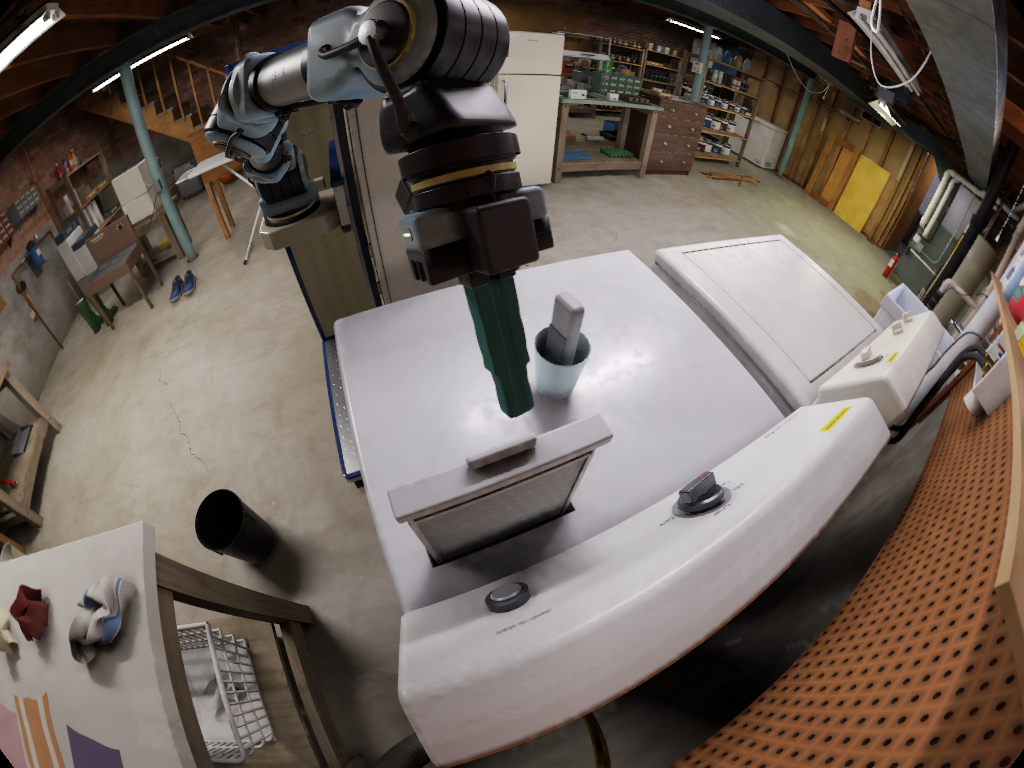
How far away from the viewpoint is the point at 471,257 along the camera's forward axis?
19.5cm

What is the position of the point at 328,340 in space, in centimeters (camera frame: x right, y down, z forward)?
(-88.7, -21.0, 167.9)

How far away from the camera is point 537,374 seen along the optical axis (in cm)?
56.5

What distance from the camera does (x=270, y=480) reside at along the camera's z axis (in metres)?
1.389

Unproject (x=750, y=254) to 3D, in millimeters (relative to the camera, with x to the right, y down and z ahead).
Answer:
(691, -375, 905)

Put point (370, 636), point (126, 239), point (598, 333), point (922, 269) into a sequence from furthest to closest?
point (922, 269) > point (126, 239) > point (370, 636) > point (598, 333)

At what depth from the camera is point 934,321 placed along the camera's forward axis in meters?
0.554

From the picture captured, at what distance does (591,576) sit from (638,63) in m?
8.029

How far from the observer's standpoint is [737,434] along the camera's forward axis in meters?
0.557

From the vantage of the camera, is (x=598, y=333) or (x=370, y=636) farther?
(x=370, y=636)

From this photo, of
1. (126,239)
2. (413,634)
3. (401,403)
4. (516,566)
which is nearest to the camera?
(413,634)

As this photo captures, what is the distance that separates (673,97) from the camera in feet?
10.180

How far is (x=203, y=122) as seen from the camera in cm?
274.2

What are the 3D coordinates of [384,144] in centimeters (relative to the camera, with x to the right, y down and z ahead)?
(-7.0, -13.2, 17.2)

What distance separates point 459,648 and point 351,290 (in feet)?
5.184

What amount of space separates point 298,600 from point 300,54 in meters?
1.546

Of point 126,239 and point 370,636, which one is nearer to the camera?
point 370,636

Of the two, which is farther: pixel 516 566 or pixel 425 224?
pixel 516 566

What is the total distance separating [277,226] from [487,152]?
2.515 feet

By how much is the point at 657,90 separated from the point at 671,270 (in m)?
3.687

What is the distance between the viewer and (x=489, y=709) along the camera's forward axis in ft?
0.673

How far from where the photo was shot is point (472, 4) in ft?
0.411

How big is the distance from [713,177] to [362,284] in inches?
182.02
